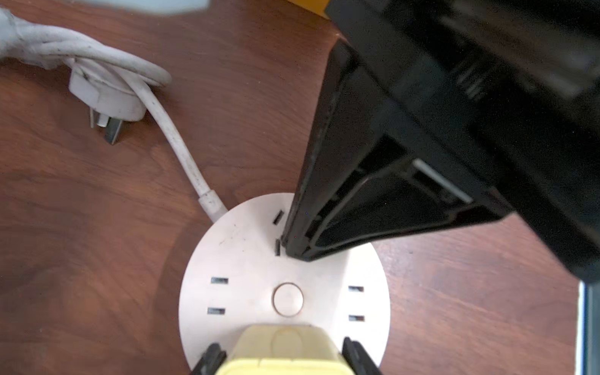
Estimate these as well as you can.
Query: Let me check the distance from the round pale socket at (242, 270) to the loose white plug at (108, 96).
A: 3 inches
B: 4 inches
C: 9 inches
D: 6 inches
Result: B: 4 inches
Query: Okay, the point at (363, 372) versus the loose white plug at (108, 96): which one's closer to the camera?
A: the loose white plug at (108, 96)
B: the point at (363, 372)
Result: B: the point at (363, 372)
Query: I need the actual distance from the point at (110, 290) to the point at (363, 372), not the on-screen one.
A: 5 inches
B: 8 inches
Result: A: 5 inches
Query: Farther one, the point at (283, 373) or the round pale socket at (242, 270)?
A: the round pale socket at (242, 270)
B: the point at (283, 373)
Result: A: the round pale socket at (242, 270)
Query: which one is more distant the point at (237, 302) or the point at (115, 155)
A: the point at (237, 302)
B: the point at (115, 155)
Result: B: the point at (115, 155)
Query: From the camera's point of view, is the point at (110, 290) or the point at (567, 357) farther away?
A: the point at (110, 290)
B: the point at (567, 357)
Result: B: the point at (567, 357)
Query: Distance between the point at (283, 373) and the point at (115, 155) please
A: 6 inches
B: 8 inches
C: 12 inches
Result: A: 6 inches
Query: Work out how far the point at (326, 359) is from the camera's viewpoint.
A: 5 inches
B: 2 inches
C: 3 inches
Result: C: 3 inches
